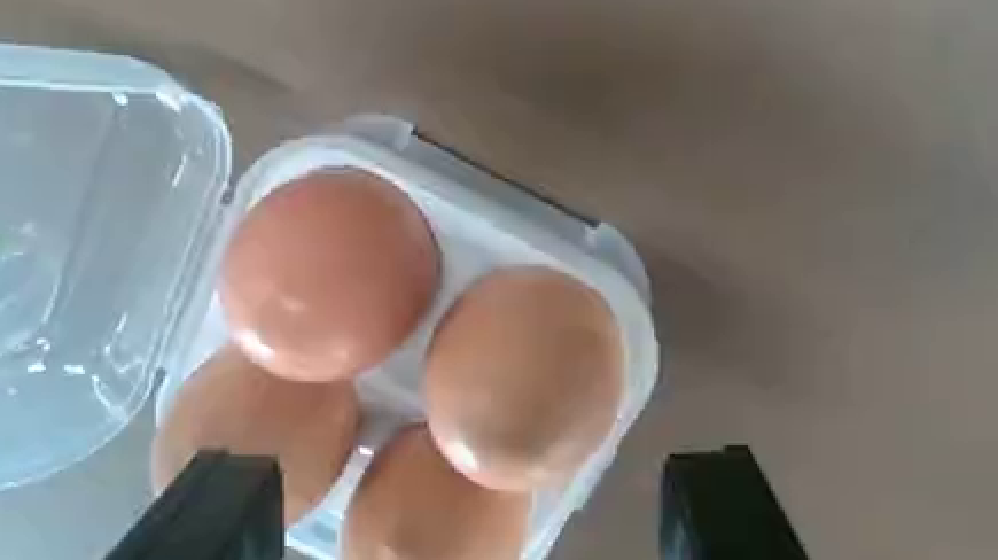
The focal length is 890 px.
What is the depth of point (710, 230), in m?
0.220
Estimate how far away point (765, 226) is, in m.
0.218
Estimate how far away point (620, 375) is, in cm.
19.4
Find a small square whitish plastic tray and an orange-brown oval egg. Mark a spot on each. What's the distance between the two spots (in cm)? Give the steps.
Small square whitish plastic tray: at (489, 223), depth ≈ 19.4 cm
Orange-brown oval egg: at (235, 407), depth ≈ 19.5 cm
Difference across the image ≈ 7.0 cm
Depth difference = 19.5 - 19.4 = 0.1 cm
Total distance = √(difference across the image² + depth difference²) = √(7.0² + 0.1²) = 7.0 cm
